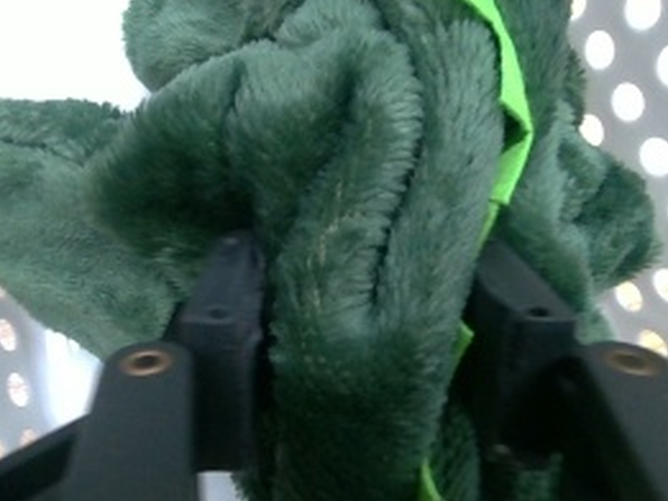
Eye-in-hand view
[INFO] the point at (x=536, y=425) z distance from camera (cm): 7.6
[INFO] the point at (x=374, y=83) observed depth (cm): 7.6
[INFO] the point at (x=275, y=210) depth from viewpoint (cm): 8.3
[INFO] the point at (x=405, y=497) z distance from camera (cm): 7.9
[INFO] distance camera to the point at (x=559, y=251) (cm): 8.9
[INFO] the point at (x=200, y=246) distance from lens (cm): 9.3
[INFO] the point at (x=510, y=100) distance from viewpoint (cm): 7.7
